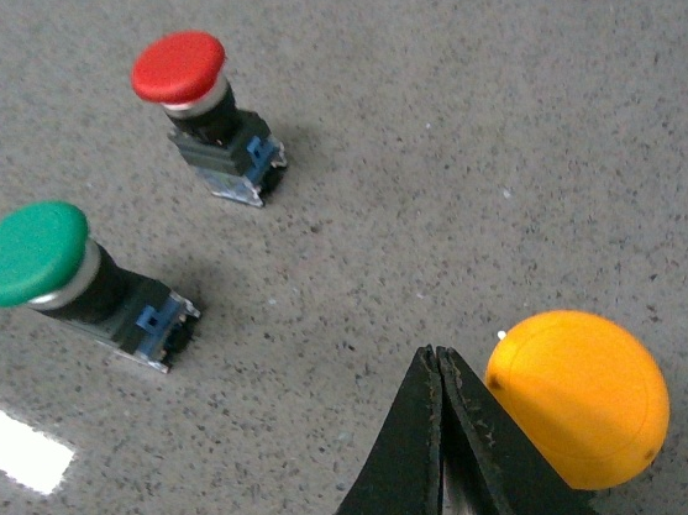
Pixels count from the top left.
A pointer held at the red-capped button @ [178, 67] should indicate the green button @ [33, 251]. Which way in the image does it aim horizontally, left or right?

left

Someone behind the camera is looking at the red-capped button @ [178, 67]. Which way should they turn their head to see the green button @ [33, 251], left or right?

left

